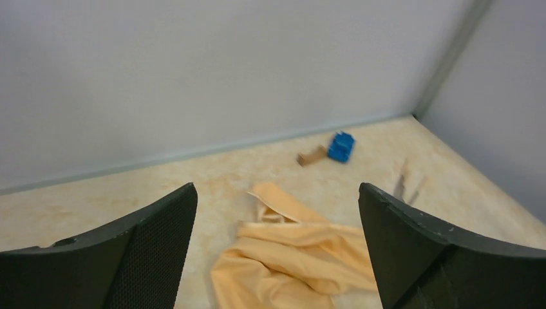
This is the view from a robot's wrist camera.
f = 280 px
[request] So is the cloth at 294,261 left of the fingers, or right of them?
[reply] Relative to the end effector, the cloth at 294,261 falls on the right.
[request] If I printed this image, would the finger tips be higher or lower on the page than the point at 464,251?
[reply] In the image, the finger tips appear higher than the point at 464,251.
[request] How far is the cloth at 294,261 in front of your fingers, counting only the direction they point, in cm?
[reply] The approach depth from the fingertips to the cloth at 294,261 is about 7.2 centimeters.
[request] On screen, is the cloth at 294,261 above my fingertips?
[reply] No.
